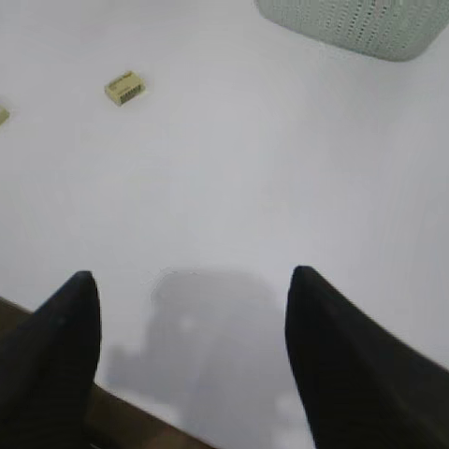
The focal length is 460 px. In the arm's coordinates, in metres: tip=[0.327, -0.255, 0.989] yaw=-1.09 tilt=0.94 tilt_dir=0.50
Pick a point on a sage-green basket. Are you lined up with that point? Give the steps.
Sage-green basket: pixel (393, 30)
Spot straight below the gripper: (198, 401)
Gap right in the picture ≈ 0.186 m
Gap up in the picture ≈ 0.318 m
Picture right, in the arm's axes = (cos(yaw), sin(yaw)) = (cos(-1.09), sin(-1.09)) = (0.462, -0.887)
Picture up, in the arm's axes = (-sin(yaw), cos(yaw)) = (0.887, 0.462)
Move = gap right × picture right + gap up × picture up = 0.186 × (0.462, -0.887) + 0.318 × (0.887, 0.462) = (0.368, -0.018) m
Target = tip + move = (0.327, -0.255) + (0.368, -0.018) = (0.695, -0.273) m
Length of the move = √(0.368² + (-0.018)²) = 0.368 m
Lined up (within 0.02 m)? 0.368 ≥ 0.02, so no
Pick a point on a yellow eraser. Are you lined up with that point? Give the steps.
Yellow eraser: pixel (127, 86)
Spot straight below the gripper: (198, 401)
Gap right in the picture ≈ -0.062 m
Gap up in the picture ≈ 0.267 m
Picture right, in the arm's axes = (cos(yaw), sin(yaw)) = (cos(-1.09), sin(-1.09)) = (0.462, -0.887)
Picture up, in the arm's axes = (-sin(yaw), cos(yaw)) = (0.887, 0.462)
Move = gap right × picture right + gap up × picture up = -0.062 × (0.462, -0.887) + 0.267 × (0.887, 0.462) = (0.208, 0.178) m
Target = tip + move = (0.327, -0.255) + (0.208, 0.178) = (0.535, -0.077) m
Length of the move = √(0.208² + 0.178²) = 0.274 m
Lined up (within 0.02 m)? 0.274 ≥ 0.02, so no
